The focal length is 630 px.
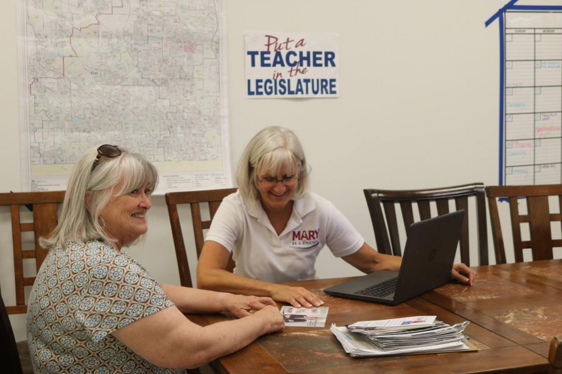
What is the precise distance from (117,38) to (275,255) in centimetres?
123

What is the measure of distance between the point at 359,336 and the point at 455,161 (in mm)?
2027

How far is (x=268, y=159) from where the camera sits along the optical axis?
7.29 feet

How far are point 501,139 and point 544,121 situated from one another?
0.28 m

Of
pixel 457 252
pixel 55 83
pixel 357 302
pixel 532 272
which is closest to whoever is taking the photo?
pixel 357 302

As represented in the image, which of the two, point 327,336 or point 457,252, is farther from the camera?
point 457,252

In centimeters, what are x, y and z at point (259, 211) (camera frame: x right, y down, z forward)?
(-8, 9, 229)

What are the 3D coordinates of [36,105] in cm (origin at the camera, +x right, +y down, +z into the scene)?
(-104, -35, 269)

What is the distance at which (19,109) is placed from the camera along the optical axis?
2.68m

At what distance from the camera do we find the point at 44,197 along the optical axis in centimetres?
249

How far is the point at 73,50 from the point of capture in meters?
2.72

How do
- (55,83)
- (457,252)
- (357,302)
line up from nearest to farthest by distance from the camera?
1. (357,302)
2. (55,83)
3. (457,252)

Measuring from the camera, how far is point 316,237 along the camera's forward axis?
2369mm

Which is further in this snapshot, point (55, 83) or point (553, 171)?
point (553, 171)

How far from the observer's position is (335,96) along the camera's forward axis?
10.2 feet

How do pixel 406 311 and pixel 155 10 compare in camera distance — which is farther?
pixel 155 10

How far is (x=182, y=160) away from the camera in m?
2.90

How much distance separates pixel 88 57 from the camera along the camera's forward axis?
8.98 ft

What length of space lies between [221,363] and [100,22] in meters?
1.84

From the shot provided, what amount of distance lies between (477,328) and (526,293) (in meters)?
0.42

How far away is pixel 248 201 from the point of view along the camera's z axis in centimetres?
230

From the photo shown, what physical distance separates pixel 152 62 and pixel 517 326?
1.92 metres

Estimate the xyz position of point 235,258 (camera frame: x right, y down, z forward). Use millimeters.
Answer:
(-172, 274, 2404)
